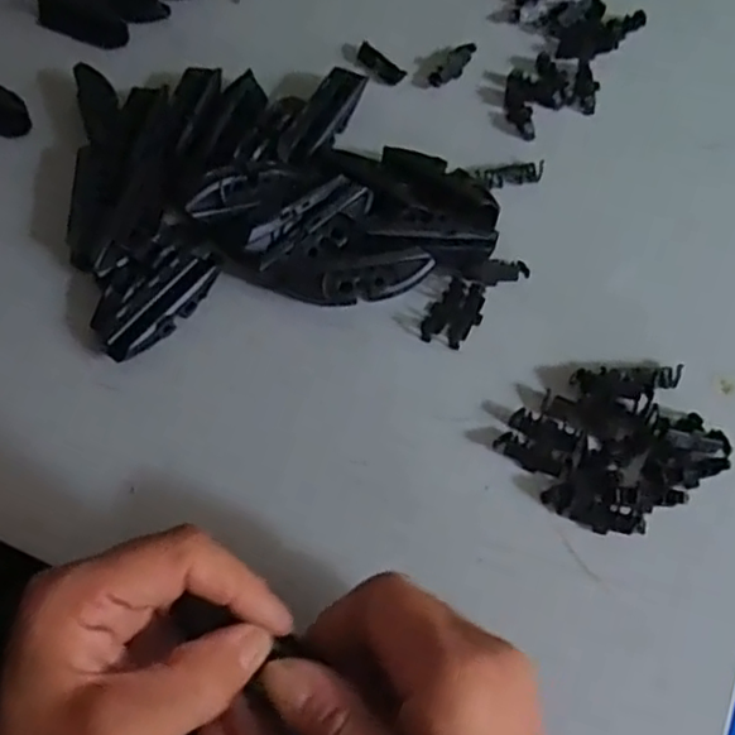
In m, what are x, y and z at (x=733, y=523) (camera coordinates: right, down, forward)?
(0.154, 0.066, 0.330)

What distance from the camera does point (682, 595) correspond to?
0.319 meters

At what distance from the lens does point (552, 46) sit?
1.486 feet

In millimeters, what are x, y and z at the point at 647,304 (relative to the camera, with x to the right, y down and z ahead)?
(136, -30, 381)

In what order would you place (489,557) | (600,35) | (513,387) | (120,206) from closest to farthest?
(489,557), (513,387), (120,206), (600,35)

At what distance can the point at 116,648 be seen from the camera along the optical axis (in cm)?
23.7

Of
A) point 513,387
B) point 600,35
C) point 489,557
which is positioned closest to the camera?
point 489,557

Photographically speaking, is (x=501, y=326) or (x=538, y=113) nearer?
(x=501, y=326)

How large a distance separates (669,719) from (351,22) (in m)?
0.414

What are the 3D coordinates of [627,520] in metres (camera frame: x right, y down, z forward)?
(0.110, 0.065, 0.331)

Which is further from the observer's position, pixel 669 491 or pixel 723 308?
pixel 723 308

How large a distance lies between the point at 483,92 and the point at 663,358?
0.187 metres

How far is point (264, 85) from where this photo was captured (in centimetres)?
46.9

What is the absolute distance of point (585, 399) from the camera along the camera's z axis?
13.98 inches

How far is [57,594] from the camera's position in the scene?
23.2 cm

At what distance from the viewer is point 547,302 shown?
383mm

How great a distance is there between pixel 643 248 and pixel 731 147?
0.270 ft

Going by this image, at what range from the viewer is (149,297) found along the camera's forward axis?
0.384m

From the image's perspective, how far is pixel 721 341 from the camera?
0.368 metres

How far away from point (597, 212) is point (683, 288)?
0.058 meters

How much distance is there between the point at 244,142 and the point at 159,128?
48mm

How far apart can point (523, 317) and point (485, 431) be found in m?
0.063
